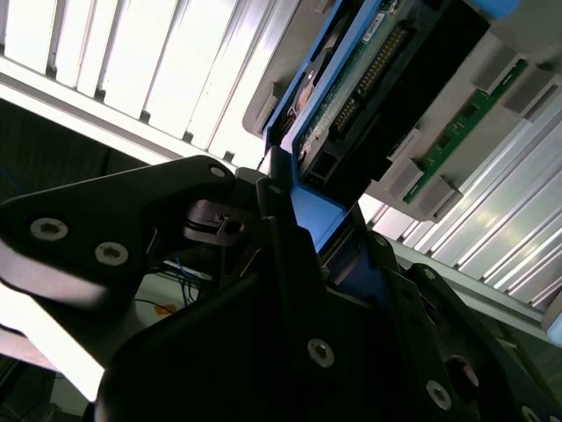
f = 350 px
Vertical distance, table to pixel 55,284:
251 mm
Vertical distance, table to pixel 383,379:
253 mm
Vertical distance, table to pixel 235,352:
257 mm
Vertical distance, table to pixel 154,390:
267 mm
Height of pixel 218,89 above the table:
0 mm
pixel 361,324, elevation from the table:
240 mm
